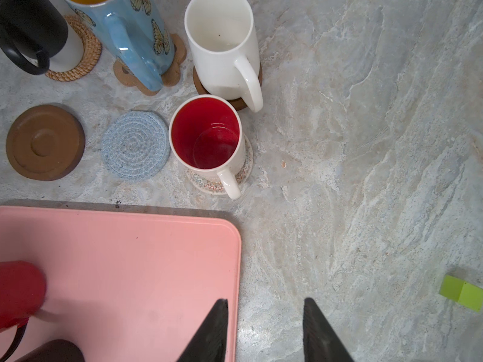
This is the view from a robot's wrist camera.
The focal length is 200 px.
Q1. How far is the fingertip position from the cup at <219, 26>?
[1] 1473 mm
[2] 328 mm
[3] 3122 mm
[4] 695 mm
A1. 2

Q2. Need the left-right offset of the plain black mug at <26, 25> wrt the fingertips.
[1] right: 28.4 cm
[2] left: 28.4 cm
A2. 2

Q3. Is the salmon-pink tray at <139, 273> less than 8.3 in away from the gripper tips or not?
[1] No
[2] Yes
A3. 1

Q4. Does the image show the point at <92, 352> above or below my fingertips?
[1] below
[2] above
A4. 1

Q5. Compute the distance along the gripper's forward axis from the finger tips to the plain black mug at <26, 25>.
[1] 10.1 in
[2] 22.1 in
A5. 1

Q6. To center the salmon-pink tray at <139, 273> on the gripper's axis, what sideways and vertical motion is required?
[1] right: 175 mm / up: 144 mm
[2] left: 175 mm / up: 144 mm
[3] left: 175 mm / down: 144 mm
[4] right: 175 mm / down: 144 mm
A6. 3

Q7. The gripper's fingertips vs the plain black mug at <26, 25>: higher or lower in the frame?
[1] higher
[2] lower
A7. 2

